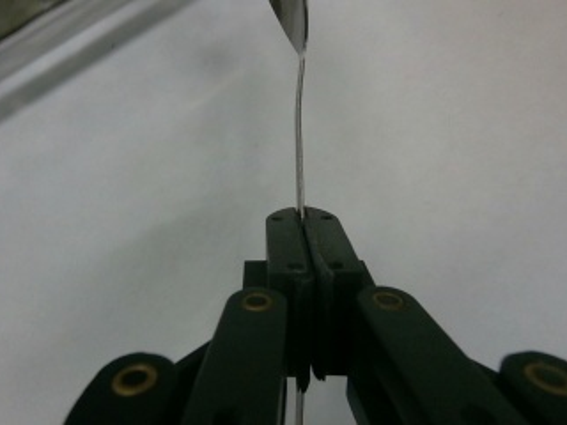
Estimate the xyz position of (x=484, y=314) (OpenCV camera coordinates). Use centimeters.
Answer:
(6.8, 3.5, 13.3)

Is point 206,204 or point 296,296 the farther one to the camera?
point 206,204

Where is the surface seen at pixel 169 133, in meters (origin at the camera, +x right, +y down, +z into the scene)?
(-0.040, -0.028, 0.133)

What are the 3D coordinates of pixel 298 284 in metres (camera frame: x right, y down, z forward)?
(0.003, 0.015, 0.079)

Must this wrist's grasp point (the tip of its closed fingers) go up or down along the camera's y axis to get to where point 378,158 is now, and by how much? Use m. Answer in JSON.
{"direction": "up", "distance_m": 0.027}

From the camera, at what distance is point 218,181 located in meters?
0.132

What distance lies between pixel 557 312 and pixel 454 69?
94mm

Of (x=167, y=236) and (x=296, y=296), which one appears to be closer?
(x=296, y=296)

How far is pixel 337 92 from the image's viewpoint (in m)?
0.142

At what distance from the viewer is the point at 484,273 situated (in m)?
0.135

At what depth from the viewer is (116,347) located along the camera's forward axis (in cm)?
11.9

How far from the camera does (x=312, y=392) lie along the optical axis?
0.355ft

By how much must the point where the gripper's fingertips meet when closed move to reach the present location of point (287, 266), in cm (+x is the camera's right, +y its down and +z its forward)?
(-0.4, 0.4, -3.2)

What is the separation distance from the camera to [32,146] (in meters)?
0.127

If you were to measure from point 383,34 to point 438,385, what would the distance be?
0.133 meters

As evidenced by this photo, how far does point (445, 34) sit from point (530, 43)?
0.034 m

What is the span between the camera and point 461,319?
0.132 m

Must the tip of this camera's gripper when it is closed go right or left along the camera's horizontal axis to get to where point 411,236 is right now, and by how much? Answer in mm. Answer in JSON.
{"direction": "right", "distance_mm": 40}

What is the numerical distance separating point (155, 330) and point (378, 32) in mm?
134

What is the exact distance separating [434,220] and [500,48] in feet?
0.244

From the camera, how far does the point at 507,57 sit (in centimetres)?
15.1

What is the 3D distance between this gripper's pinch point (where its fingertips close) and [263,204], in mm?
24

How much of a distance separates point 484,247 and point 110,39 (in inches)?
6.02

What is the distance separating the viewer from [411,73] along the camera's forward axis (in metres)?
0.146

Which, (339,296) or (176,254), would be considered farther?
(176,254)
